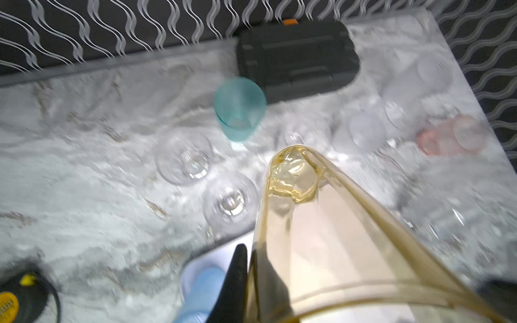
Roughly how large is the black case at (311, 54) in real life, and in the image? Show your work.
Real size ≈ 24.4 cm
Endpoints: (239, 70), (354, 46)
Apparent size = √((354 − 239)² + (70 − 46)²) = 117 px
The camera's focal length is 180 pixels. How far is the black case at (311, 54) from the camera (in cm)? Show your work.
Depth = focal length × real size ÷ apparent size = 180 × 24.4 ÷ 117 = 37.5 cm
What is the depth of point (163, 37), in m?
0.40
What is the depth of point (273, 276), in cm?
14.9
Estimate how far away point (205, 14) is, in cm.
38.3
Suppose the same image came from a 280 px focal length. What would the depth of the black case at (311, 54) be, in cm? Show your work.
Depth = focal length × real size ÷ apparent size = 280 × 24.4 ÷ 117 = 58.4 cm
